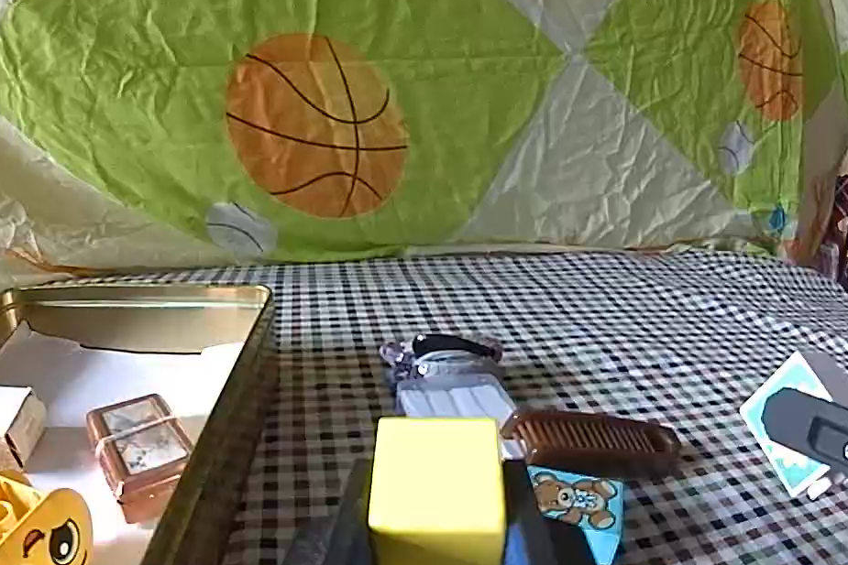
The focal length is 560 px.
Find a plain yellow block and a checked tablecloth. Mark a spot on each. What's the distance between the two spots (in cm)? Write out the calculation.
Plain yellow block: pixel (436, 504), depth ≈ 9.9 cm
Checked tablecloth: pixel (638, 296), depth ≈ 48.3 cm
Offset in the image plane ≈ 19.3 cm
Depth offset = 48.3 - 9.9 = 38.4 cm
Total distance = sqrt(offset in the image plane^2 + depth offset^2) = sqrt(19.3^2 + 38.4^2) = 43.0 cm
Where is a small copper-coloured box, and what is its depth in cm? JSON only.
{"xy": [138, 451], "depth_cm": 20.7}
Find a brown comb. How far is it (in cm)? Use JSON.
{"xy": [592, 440], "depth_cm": 23.1}
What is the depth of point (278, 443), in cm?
26.2
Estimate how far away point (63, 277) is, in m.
0.43
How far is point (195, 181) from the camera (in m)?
0.42
